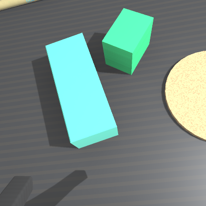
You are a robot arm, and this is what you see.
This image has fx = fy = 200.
please estimate depth for the marker at (16, 1)
Approx. 27.9 centimetres.

please estimate depth for the block at (127, 40)
Approx. 19.3 centimetres.

please estimate depth for the point at (185, 85)
Approx. 21.0 centimetres.

please estimate depth for the point at (148, 106)
Approx. 21.1 centimetres.

